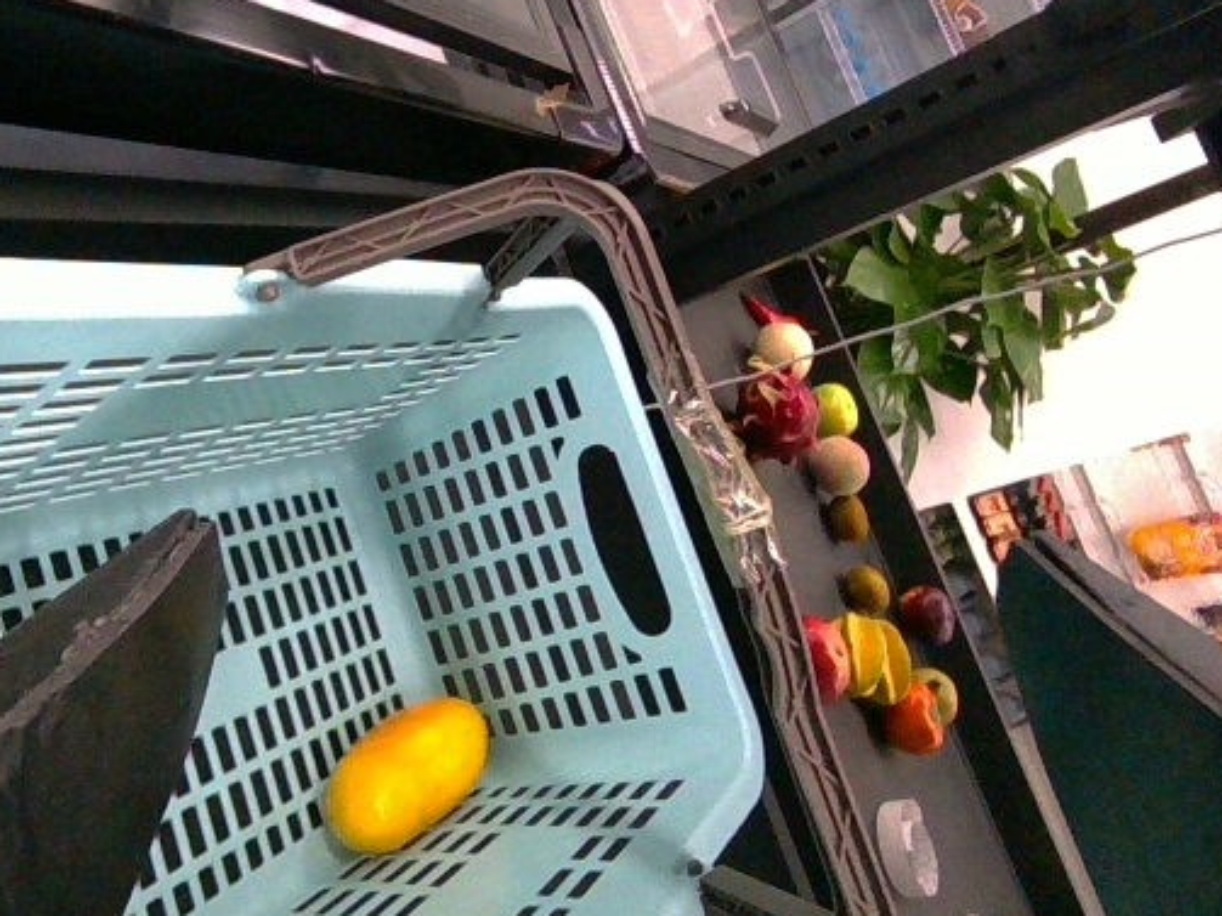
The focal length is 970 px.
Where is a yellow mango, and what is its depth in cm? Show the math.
Position in the image: (404, 773)
Endpoints: (333, 830), (482, 716)
Span in the image = √((482 - 333)² + (830 - 716)²) = 188 px
Actual span ≈ 10.2 cm
Depth = focal length · actual span / span in the image = 970 · 10.2 / 188 = 52.6 cm
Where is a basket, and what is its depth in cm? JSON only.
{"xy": [545, 382], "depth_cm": 54.5}
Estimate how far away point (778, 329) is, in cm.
131.4
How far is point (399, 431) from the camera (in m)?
0.58
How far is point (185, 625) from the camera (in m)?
0.09
